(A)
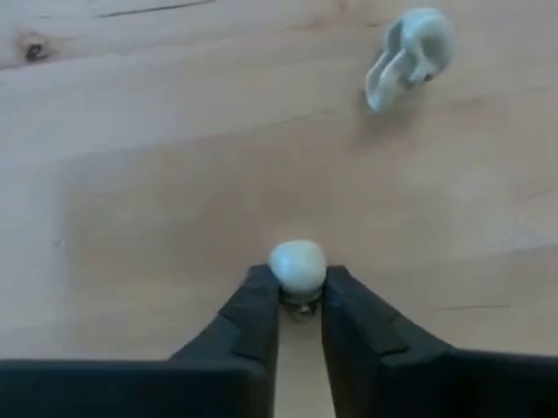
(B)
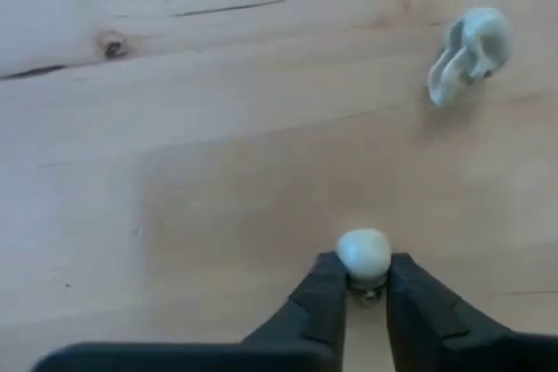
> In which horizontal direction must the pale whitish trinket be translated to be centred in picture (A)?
left
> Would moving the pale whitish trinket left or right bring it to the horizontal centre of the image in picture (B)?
left
